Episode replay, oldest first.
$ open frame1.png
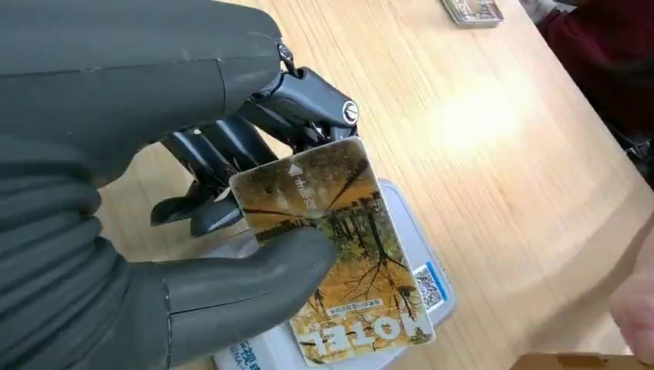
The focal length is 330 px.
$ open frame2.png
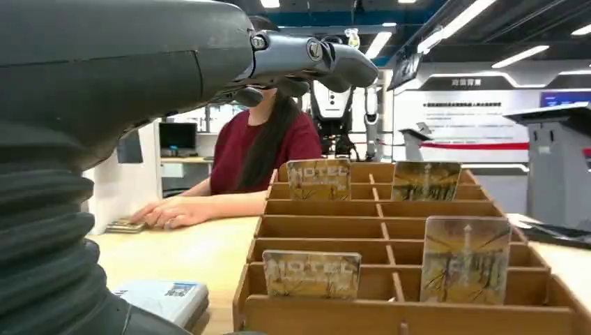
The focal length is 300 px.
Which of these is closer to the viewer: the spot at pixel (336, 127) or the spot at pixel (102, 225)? It's the spot at pixel (102, 225).
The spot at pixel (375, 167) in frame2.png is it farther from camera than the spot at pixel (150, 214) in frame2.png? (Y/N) N
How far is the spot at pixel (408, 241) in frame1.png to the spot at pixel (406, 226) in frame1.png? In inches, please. About 0.4 inches.
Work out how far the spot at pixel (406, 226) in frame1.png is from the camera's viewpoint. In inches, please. Approximately 7.3 inches.
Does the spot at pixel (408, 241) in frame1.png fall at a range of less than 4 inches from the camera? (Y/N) N
